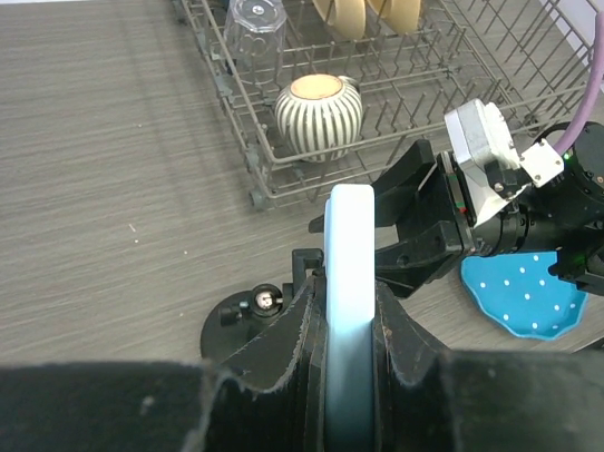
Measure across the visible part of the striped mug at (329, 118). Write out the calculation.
Real span ≈ 9.4 cm
Opposite edges: (276, 118), (361, 118)
Span in pixels = 361 - 276 = 85 px
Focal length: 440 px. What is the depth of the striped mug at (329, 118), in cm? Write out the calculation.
Distance from the camera = focal length × real span / span in pixels = 440 × 9.4 / 85 = 48.7 cm
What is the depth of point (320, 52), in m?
0.672
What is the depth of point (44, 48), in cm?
56.4
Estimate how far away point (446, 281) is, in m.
0.577
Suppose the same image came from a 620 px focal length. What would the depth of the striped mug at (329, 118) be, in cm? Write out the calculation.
Distance from the camera = focal length × real span / span in pixels = 620 × 9.4 / 85 = 68.6 cm
